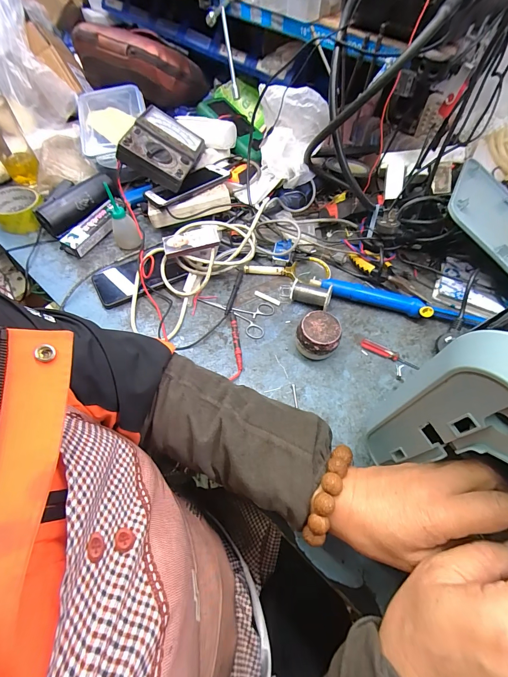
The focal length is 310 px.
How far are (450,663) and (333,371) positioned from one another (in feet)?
1.031

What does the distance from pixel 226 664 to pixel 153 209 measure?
618mm

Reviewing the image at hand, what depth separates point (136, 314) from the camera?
502 millimetres

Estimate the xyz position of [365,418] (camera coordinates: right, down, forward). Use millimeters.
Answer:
(153, 109, 424)

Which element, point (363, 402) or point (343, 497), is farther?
point (363, 402)

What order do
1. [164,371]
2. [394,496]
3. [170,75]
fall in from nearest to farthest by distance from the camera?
[394,496] → [164,371] → [170,75]

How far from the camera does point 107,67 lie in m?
0.642

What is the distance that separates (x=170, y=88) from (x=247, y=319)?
1.815 ft

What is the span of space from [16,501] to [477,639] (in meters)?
0.260

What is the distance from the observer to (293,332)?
49.8 centimetres

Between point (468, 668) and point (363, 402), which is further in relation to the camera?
point (363, 402)

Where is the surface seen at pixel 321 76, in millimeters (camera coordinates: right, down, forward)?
(116, -449, 529)

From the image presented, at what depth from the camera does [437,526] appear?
225 mm

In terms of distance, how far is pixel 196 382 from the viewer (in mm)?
331

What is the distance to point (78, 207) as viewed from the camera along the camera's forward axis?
0.571 m

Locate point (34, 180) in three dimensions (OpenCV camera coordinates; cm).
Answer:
(-45.2, -32.4, 63.5)

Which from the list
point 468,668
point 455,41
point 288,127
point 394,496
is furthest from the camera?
point 288,127

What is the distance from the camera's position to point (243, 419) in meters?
0.310

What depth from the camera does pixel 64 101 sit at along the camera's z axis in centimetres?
64.8

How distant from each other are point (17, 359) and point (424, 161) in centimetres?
66.6

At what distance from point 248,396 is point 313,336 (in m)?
0.140

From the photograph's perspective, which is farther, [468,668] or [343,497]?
[343,497]

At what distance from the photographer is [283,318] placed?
508mm
